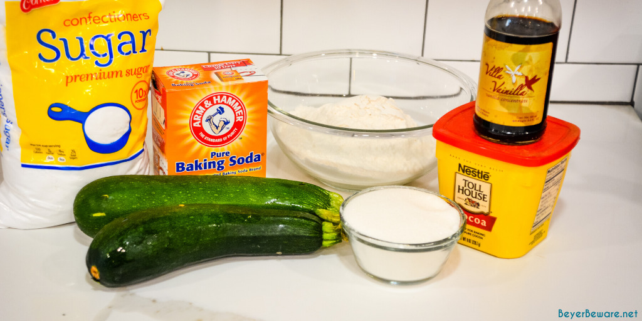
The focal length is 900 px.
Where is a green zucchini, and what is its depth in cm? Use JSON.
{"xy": [196, 190], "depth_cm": 73.6}
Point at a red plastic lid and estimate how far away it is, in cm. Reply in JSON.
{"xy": [511, 154], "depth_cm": 69.6}
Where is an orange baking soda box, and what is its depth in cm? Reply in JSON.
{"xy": [209, 119], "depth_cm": 77.3}
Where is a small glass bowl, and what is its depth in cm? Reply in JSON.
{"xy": [400, 253], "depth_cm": 68.3}
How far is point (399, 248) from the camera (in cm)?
67.8
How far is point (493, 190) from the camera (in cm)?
71.9
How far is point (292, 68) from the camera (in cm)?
90.7
